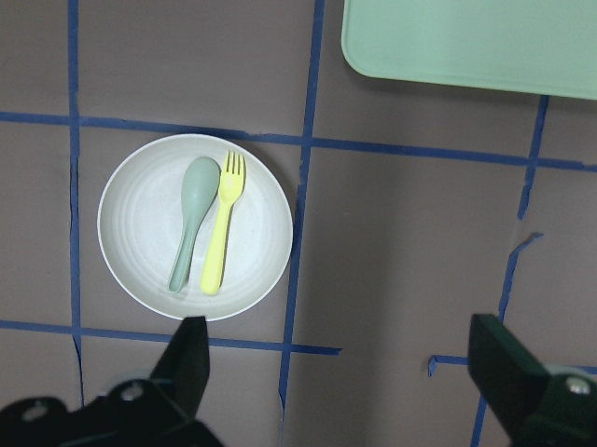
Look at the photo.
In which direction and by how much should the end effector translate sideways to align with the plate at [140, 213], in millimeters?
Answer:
left 196
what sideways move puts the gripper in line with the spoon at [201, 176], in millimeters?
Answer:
left 127
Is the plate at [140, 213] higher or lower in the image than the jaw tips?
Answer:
Higher
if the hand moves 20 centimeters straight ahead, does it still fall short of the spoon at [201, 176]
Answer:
Yes
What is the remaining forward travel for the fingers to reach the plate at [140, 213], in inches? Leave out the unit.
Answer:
12.1
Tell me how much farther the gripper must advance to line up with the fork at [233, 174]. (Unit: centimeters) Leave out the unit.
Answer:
29.7
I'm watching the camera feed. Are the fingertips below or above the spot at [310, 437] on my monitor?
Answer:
Above
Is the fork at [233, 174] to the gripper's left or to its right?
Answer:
left
